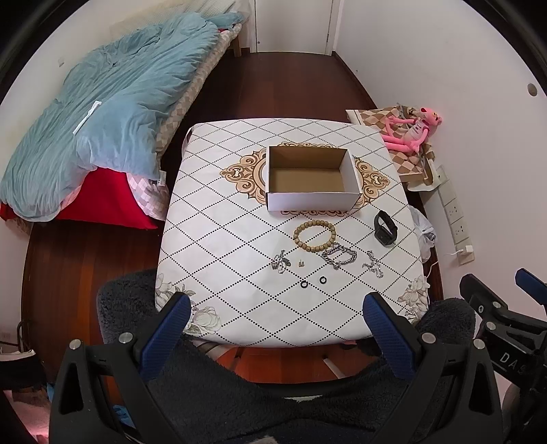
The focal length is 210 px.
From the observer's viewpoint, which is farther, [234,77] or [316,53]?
[316,53]

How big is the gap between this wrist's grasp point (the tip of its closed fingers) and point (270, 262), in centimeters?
26.1

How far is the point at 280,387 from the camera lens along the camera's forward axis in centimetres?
34.3

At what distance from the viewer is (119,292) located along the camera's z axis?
315 millimetres

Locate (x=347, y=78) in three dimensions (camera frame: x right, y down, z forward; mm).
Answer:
(682, -1467, 1511)

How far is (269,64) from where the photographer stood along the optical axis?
1.574m

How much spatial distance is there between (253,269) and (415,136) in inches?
35.91

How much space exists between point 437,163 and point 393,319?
1006mm

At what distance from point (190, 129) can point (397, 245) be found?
0.682m

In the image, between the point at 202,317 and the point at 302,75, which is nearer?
the point at 202,317

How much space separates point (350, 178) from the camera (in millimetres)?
411

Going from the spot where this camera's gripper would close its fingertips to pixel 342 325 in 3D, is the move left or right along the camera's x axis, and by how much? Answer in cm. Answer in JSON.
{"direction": "right", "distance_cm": 12.4}

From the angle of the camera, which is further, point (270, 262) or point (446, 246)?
point (446, 246)

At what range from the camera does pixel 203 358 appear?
0.979 ft

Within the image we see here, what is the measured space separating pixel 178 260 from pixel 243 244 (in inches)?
5.45

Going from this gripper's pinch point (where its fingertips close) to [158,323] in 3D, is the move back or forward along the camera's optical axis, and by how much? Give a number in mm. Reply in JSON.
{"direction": "back", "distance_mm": 54}

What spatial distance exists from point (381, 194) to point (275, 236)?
0.276m

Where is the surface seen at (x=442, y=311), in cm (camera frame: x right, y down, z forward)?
(34.8, 16.6, 31.2)

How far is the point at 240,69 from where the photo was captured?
1.528m

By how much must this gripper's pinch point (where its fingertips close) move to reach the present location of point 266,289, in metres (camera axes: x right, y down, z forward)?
(-0.015, 0.070, 0.240)

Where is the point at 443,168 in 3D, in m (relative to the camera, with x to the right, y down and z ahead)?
(0.749, -0.286, 0.682)

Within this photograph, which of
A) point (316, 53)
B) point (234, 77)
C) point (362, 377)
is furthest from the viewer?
point (316, 53)

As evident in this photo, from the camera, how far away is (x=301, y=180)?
0.459 metres

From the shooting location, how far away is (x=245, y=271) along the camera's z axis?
0.383m

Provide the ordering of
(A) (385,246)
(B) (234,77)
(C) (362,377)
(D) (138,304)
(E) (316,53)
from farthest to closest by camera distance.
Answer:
(E) (316,53)
(B) (234,77)
(A) (385,246)
(D) (138,304)
(C) (362,377)

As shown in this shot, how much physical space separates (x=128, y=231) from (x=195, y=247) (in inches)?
30.82

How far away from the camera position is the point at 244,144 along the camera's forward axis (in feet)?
1.664
